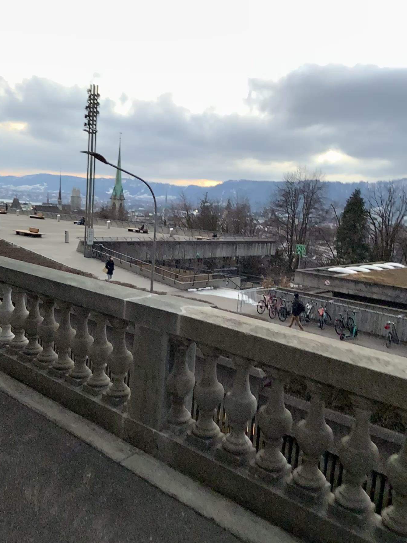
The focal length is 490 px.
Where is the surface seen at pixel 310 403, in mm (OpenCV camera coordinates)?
(588, 727, 2704)

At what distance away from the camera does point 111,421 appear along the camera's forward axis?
372 centimetres

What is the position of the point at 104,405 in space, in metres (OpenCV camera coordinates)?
(-0.77, 1.04, 3.79)

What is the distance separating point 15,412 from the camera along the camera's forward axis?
3.92 meters

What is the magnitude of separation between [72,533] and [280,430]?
4.11 feet

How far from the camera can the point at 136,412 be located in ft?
11.6

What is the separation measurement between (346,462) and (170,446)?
1231 millimetres

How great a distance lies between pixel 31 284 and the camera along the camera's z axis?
4446mm

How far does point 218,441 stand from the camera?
3.12 m

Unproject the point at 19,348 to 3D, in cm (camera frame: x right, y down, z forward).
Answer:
(-179, 75, 473)

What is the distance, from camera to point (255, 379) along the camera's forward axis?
2.92 m

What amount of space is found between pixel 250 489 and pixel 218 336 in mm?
913

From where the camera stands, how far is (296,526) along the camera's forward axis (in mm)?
2713

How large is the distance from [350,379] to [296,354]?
1.06 ft

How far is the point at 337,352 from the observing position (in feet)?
8.46

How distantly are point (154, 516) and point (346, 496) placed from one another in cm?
108

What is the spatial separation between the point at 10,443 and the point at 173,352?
1.31m

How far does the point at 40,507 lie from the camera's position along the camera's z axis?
276 cm
